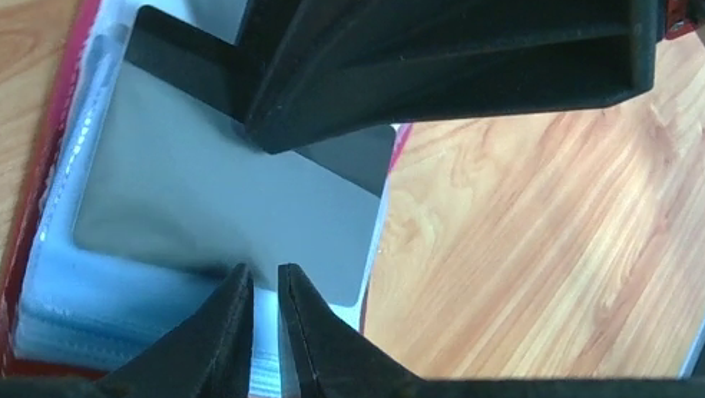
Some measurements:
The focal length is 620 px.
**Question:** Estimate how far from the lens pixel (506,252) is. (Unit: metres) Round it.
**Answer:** The z-distance from the camera to pixel (506,252) is 0.25 m.

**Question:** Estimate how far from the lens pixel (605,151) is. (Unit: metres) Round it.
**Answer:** The z-distance from the camera to pixel (605,151) is 0.34 m.

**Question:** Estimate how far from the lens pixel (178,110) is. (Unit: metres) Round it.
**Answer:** The z-distance from the camera to pixel (178,110) is 0.14 m.

